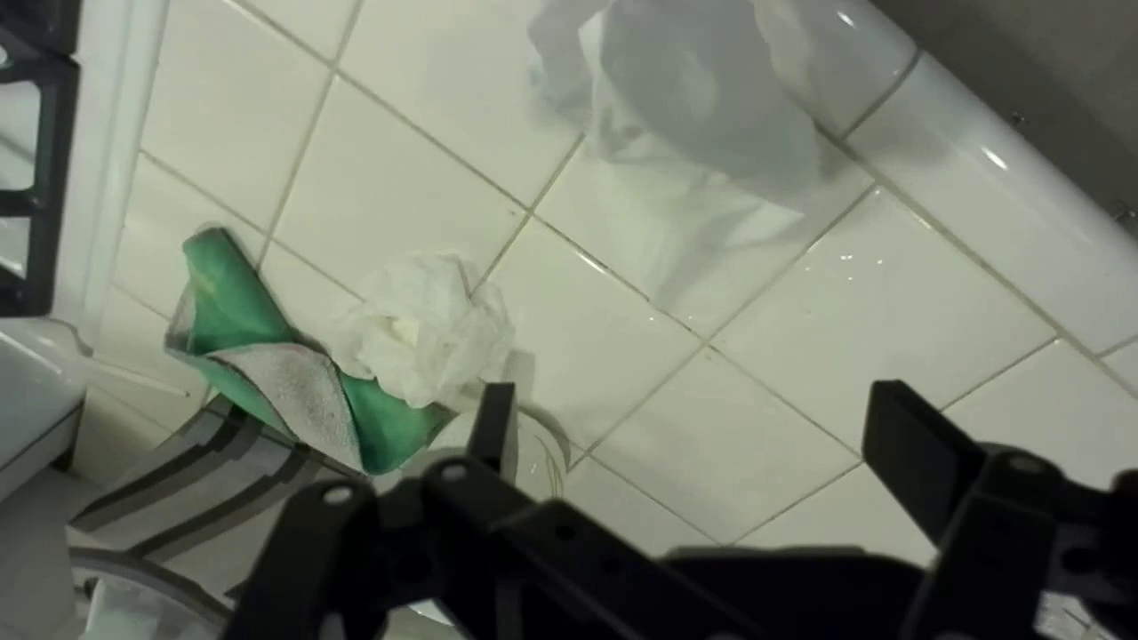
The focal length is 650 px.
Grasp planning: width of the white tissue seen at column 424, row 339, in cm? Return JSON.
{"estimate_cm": 8.9}

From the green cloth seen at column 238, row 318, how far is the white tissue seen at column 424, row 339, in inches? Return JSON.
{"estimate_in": 5.1}

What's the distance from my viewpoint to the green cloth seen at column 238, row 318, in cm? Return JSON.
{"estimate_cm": 39.4}

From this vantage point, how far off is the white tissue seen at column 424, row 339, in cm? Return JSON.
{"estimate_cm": 35.2}

